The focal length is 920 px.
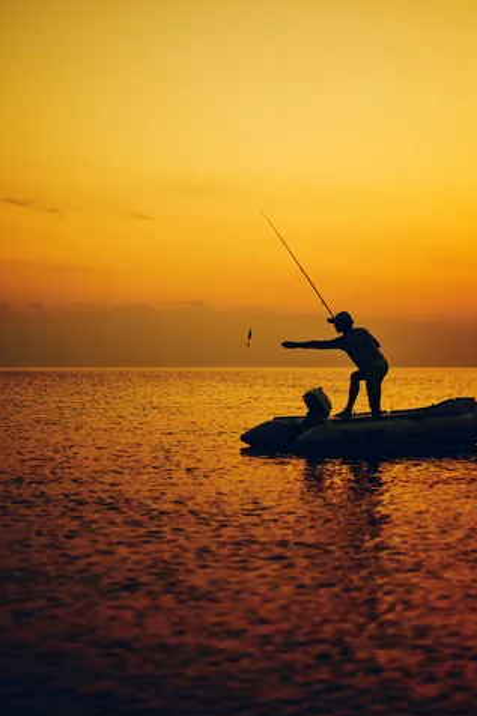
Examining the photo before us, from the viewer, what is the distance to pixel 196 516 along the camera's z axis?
20.8m

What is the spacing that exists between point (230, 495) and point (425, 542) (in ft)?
24.9

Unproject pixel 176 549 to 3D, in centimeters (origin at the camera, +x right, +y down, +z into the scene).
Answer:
(-112, 350, 1679)

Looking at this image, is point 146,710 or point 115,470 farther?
point 115,470

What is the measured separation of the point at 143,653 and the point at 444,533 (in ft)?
32.6

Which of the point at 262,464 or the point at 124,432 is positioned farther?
the point at 124,432

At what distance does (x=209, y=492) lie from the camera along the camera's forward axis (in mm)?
24947

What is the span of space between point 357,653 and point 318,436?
1824 centimetres

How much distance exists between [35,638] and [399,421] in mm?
19698

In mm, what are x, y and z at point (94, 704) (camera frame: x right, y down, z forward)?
(-1358, 3263, 8636)

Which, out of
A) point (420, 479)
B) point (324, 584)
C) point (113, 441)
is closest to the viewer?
point (324, 584)

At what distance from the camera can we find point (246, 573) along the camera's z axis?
14599mm

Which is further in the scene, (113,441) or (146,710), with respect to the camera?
(113,441)

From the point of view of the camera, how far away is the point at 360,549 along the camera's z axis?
16.9 meters

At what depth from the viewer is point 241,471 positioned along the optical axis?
29958mm

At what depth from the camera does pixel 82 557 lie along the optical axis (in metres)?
16.0

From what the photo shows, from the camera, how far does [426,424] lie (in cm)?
2957

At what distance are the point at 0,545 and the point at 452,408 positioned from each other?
18.0 meters

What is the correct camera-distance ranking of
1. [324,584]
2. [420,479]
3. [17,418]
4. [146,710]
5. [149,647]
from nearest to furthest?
[146,710] < [149,647] < [324,584] < [420,479] < [17,418]

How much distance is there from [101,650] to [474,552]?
855 cm

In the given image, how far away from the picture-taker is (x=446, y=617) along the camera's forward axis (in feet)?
39.1

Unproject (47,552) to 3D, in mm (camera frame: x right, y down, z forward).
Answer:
(-3428, 3500, 16493)

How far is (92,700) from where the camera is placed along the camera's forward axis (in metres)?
8.75
